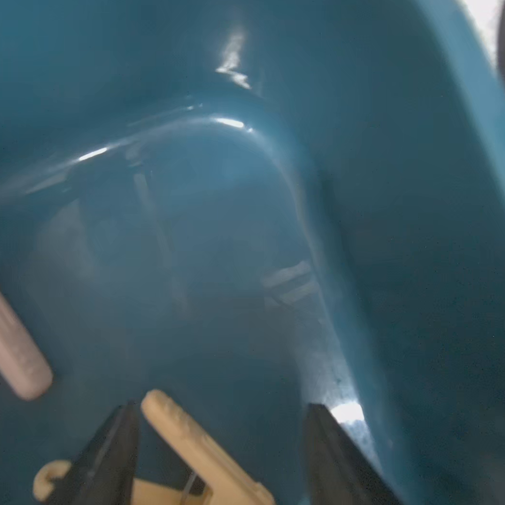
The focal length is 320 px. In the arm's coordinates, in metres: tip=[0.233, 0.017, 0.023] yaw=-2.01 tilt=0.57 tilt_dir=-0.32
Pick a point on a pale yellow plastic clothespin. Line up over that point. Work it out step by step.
Pale yellow plastic clothespin: at (201, 452)
Where the gripper would land: (224, 401)
Error right in the picture: about -0.005 m
Error up in the picture: about -0.010 m
Picture right, in the arm's axes = (cos(yaw), sin(yaw)) = (cos(-2.01), sin(-2.01)) = (-0.425, -0.905)
Picture up, in the arm's axes = (-sin(yaw), cos(yaw)) = (0.905, -0.425)
Move = error right * picture right + error up * picture up = -0.005 * (-0.425, -0.905) + (-0.010) * (0.905, -0.425) = (-0.007, 0.009) m
Goal = tip + move = (0.233, 0.017) + (-0.007, 0.009) = (0.226, 0.026) m
Distance to move = sqrt((-0.007)^2 + 0.009^2) = 0.011 m
Lined up already (within 0.02 m)? 0.011 < 0.02, so yes
